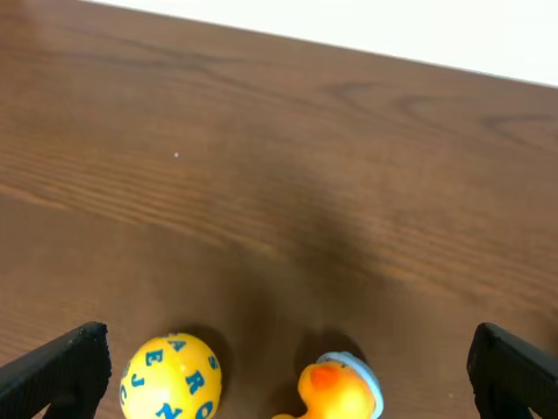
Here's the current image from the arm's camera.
So how far away from us is the spot at (229, 27) in this picture? A rough figure will do. -> The spot at (229, 27) sits about 559 mm away.
Please report the distance between the lens and the spot at (352, 38). A rough figure will do. -> It's roughly 529 mm from the lens.
From the camera's point of view, is the spot at (357, 16) or the spot at (72, 324) farther away? -> The spot at (357, 16), it's more distant.
Not the pixel distance, the real one: how far is the spot at (428, 397) from the spot at (464, 66)? A rough figure will do. -> Looks like 440 mm.
between the spot at (216, 155) and the spot at (428, 397) which is further from camera -> The spot at (216, 155), I'd say.
depth of the spot at (464, 66)
A rough figure will do. -> Somewhere near 522 mm.
Distance from the spot at (229, 27) to the spot at (357, 16)? A rough figure will do. -> Roughly 188 mm in a straight line.
